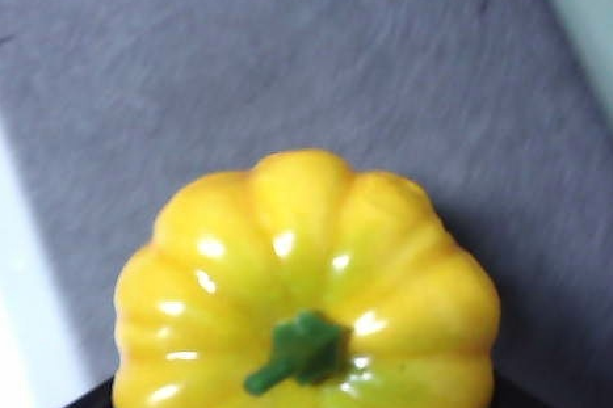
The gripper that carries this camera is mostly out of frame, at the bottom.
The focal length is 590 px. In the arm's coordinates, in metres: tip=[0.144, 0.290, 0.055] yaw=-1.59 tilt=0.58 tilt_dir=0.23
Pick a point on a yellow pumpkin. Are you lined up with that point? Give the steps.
Yellow pumpkin: pixel (305, 333)
Going straight down, the gripper lands at: (306, 394)
Gap right in the picture ≈ 0.004 m
Gap up in the picture ≈ 0.011 m
Picture right, in the arm's axes = (cos(yaw), sin(yaw)) = (cos(-1.59), sin(-1.59)) = (-0.019, -1.000)
Picture up, in the arm's axes = (-sin(yaw), cos(yaw)) = (1.000, -0.019)
Move = gap right × picture right + gap up × picture up = 0.004 × (-0.019, -1.000) + 0.011 × (1.000, -0.019) = (0.011, -0.004) m
Target = tip + move = (0.144, 0.290) + (0.011, -0.004) = (0.155, 0.286) m
Distance to move = √(0.011² + (-0.004)²) = 0.012 m
Lined up (within 0.02 m)? 0.012 < 0.02, so yes
